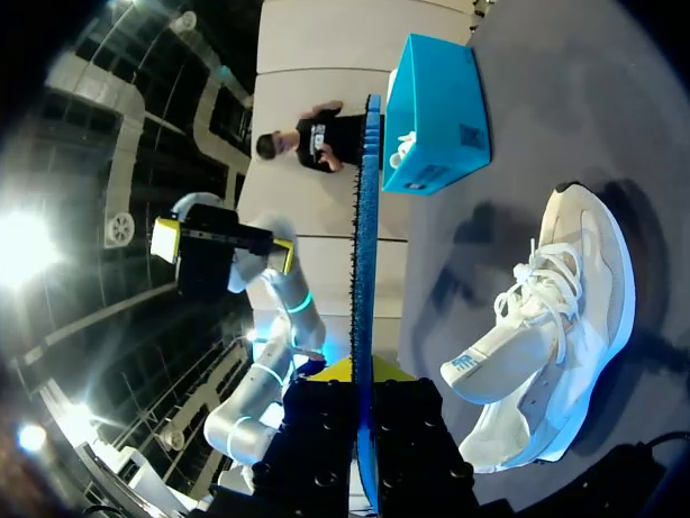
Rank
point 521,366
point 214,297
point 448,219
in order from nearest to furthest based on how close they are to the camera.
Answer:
point 521,366 → point 214,297 → point 448,219

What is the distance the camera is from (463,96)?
314 mm

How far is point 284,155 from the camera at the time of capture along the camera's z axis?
1822mm

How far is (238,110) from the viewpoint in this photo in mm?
4755

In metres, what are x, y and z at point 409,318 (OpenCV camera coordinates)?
(0.240, 0.222, 0.840)

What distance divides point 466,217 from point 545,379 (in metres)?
0.39

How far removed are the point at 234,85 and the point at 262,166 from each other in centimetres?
476.5

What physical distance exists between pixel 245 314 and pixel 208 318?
1.36 metres

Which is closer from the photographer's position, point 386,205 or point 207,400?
point 386,205

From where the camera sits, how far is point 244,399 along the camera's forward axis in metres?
0.46

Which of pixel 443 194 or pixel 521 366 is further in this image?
pixel 443 194

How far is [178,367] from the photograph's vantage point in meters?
3.75

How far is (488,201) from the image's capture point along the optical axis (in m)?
0.35

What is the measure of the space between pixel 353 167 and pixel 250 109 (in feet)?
18.02

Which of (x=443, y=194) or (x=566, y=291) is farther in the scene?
(x=443, y=194)

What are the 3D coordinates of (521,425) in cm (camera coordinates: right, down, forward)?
(18.7, 17.9, 15.2)

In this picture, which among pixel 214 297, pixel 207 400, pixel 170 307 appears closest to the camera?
pixel 214 297

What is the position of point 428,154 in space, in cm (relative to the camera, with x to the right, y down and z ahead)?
(13.8, -17.9, 35.5)

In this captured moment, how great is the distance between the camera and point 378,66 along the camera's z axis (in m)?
1.45

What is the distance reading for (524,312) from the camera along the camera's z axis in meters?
0.14

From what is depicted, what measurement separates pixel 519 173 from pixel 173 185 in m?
5.14

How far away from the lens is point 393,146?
2.182 feet

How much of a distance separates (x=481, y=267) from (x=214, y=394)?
21.257 feet
